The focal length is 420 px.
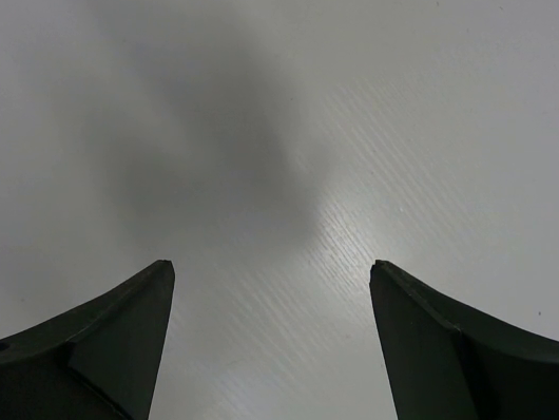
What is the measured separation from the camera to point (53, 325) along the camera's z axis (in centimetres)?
8.9

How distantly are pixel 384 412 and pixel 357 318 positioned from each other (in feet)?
0.23

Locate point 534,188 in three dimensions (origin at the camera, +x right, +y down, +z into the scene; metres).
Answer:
(0.159, -0.014, 0.257)

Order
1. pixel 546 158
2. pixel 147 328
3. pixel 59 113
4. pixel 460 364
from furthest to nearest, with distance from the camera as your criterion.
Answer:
pixel 546 158 > pixel 59 113 > pixel 147 328 > pixel 460 364

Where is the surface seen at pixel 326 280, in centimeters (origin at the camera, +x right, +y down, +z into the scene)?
(2.9, 4.4, 25.9)

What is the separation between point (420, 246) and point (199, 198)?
0.14m

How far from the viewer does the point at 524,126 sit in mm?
251

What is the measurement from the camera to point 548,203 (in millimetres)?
259

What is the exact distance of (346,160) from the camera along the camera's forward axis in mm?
248

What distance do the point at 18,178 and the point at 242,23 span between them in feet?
0.52

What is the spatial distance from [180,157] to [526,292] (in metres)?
0.24

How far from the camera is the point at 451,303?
0.10 metres

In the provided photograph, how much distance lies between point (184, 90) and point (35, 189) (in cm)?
10.5

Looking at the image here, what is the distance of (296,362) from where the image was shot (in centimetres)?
26.6

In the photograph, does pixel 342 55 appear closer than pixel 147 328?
No

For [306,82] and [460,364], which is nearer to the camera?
[460,364]

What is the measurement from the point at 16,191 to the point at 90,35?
0.10m

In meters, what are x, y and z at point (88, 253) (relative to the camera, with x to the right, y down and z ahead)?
(-0.115, 0.026, 0.248)

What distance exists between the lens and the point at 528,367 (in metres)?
0.06

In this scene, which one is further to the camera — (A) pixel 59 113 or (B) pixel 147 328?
(A) pixel 59 113

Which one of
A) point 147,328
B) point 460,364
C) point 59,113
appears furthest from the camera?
point 59,113

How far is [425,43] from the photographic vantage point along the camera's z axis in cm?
24.0

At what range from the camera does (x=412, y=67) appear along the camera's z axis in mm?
242
